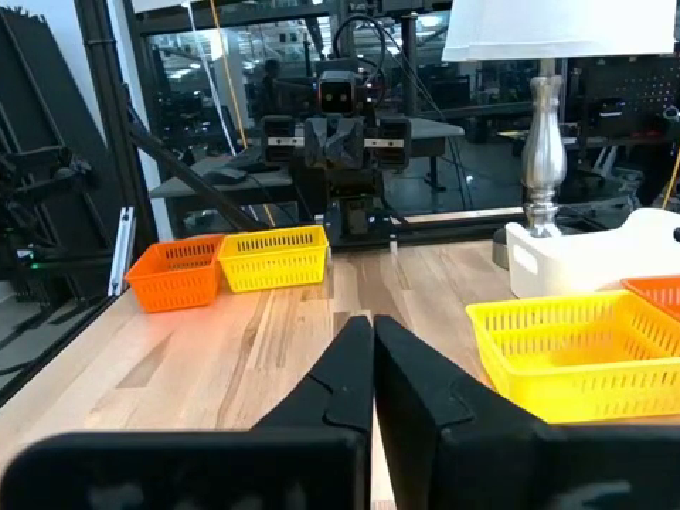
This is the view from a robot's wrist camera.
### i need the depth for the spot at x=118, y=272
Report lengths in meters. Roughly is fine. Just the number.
0.71

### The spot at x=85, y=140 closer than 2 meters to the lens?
No.

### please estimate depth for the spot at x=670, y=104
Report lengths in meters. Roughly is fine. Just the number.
2.42

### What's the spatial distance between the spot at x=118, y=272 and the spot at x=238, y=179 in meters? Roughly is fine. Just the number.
0.49

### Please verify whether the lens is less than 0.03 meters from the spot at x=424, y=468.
No.

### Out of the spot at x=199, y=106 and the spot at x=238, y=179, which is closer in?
spot at x=238, y=179

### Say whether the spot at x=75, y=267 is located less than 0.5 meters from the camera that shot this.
No.

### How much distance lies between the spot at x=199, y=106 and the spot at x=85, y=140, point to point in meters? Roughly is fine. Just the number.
1.11

